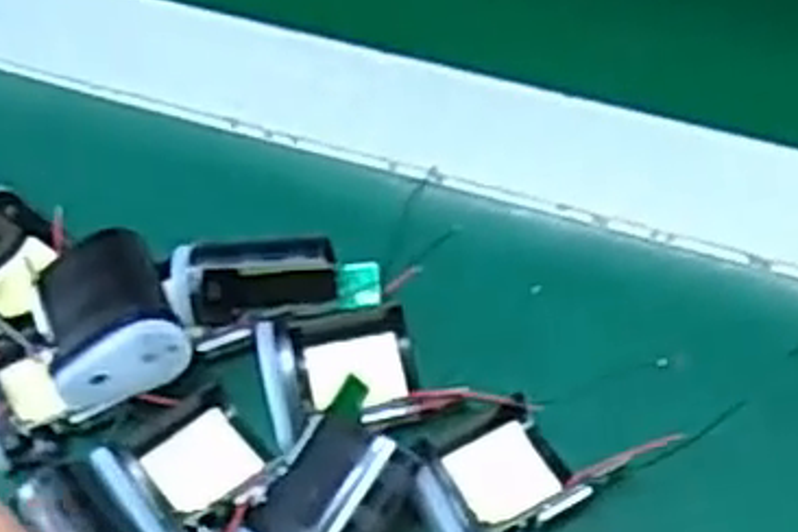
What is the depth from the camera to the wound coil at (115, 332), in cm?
35.8
